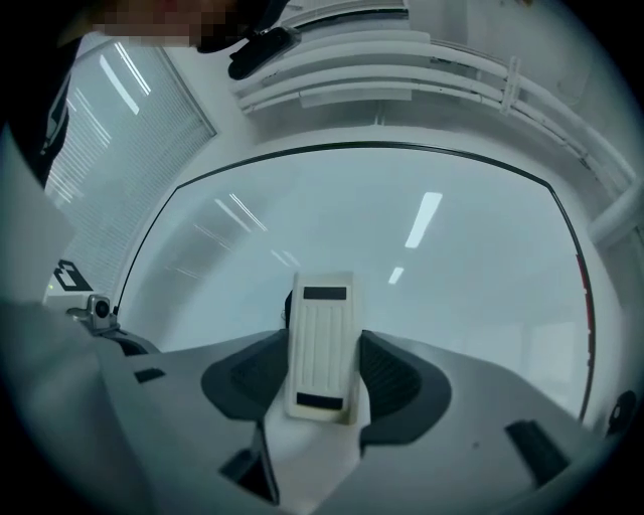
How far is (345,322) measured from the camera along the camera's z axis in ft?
0.32

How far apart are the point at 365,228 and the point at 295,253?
0.289ft

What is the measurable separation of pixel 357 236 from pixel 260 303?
0.14m

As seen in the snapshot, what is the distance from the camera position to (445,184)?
174mm

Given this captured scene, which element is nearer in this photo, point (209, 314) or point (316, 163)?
point (209, 314)

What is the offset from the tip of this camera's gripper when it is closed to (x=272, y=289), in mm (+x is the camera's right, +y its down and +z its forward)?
(-51, -14, 59)

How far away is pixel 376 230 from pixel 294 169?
0.21 meters

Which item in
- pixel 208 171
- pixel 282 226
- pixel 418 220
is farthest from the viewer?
pixel 208 171

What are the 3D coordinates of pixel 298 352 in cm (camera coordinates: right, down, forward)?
(-1.7, 6.8, 9.5)

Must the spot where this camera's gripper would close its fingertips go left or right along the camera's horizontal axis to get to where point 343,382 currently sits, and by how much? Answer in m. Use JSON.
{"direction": "right", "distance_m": 0.021}

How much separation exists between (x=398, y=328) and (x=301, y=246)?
0.14m

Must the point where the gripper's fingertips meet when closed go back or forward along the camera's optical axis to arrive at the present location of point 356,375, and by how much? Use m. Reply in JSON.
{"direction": "back", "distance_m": 0.021}

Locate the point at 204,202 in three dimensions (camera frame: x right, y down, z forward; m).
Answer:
(-0.306, -0.136, 0.324)

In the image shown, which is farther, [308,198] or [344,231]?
[308,198]

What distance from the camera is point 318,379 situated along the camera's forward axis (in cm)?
8.7

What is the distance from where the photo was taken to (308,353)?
94 millimetres

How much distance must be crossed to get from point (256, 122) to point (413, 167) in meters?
1.69

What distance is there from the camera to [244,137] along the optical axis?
3.543ft

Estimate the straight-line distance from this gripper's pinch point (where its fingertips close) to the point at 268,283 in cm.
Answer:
8.8

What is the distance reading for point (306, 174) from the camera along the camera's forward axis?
250 millimetres

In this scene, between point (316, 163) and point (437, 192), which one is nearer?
point (437, 192)

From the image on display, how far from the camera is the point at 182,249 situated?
262 millimetres

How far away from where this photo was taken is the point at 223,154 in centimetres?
97.5

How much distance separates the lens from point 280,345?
3.38 inches

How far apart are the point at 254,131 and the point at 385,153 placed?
1567mm

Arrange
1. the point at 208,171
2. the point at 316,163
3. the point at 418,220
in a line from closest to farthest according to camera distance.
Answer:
the point at 418,220, the point at 316,163, the point at 208,171

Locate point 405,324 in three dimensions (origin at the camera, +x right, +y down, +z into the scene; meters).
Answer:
(0.074, 0.062, 0.120)
